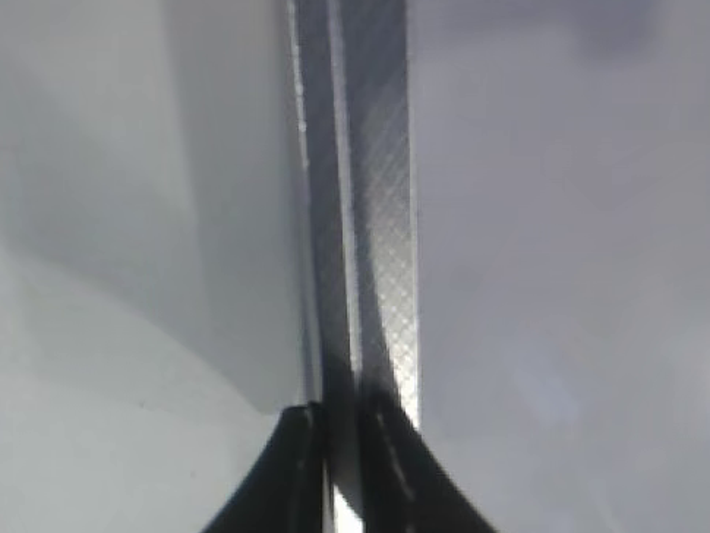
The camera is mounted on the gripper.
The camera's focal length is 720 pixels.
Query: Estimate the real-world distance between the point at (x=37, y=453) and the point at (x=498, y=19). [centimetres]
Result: Around 9.2 centimetres.
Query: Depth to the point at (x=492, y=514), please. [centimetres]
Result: Around 12.2 centimetres.
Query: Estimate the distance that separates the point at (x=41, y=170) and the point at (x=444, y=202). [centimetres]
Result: Around 5.4 centimetres.
